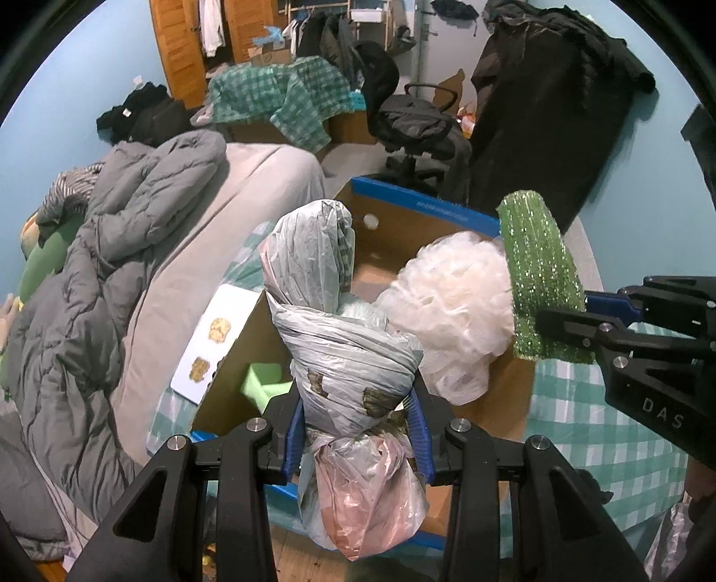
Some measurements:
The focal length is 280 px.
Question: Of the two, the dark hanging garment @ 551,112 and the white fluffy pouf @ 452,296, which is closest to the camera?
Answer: The white fluffy pouf

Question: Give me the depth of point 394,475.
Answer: About 0.088 m

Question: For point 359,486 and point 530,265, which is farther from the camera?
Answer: Point 530,265

